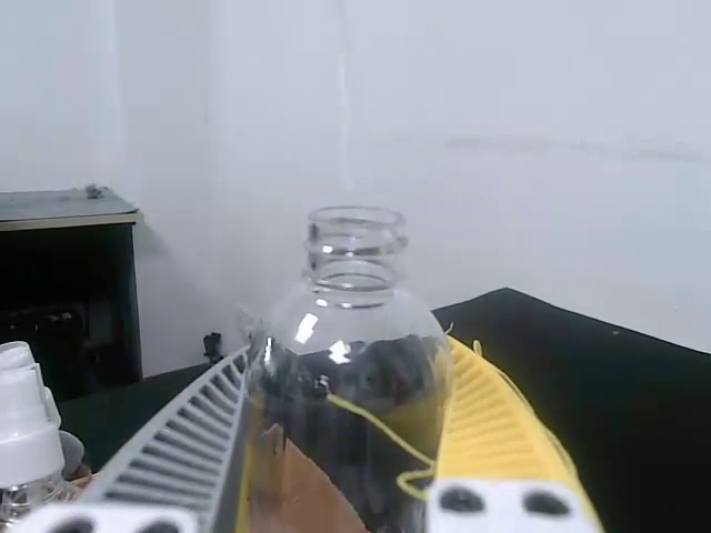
Can you tell me whether the spot at (x=532, y=443) or the spot at (x=699, y=311) is closer to the camera?
The spot at (x=532, y=443)

Would you say the spot at (x=609, y=259) lies more than 100 centimetres from where the camera is? Write 1 for yes and 0 for no.
0

Of the two, the spot at (x=150, y=182) and the spot at (x=557, y=70), which is closest to the camera?
The spot at (x=557, y=70)

please estimate depth for the spot at (x=160, y=107)
(Unit: cm)
Roughly 161.0 centimetres

What distance separates the spot at (x=150, y=182) from the spot at (x=609, y=259), in cm?
Roughly 149.0 centimetres

How far is the spot at (x=388, y=354) from where the picture was taken, in cm?
Roughly 10.1 centimetres

